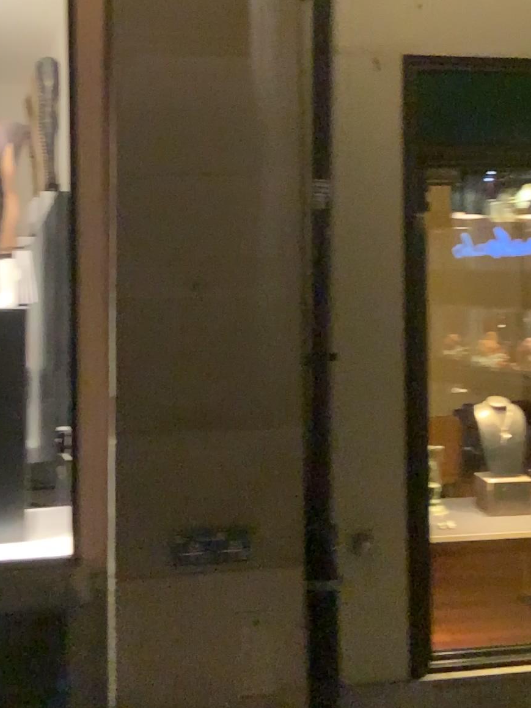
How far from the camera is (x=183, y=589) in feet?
11.9

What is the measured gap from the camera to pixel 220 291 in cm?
362

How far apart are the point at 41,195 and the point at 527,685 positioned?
2.81 metres

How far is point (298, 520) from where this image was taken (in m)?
3.70

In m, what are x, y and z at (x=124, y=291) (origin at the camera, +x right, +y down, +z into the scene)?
(-0.51, -0.23, 3.56)

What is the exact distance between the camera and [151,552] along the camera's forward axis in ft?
11.8

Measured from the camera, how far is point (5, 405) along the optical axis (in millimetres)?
3873

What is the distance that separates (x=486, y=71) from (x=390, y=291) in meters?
0.99

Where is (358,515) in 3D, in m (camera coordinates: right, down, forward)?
(0.37, 0.63, 3.90)

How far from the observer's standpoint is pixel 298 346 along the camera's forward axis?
367 cm

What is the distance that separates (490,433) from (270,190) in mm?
1620

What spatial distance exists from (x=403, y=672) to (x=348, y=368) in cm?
121

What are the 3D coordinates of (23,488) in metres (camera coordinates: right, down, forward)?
(-0.93, 0.51, 3.92)

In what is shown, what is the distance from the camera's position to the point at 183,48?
3565 millimetres

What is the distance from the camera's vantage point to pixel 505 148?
12.7 feet

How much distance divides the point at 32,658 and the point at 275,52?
8.03 feet

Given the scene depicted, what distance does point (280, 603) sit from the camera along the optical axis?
369 centimetres
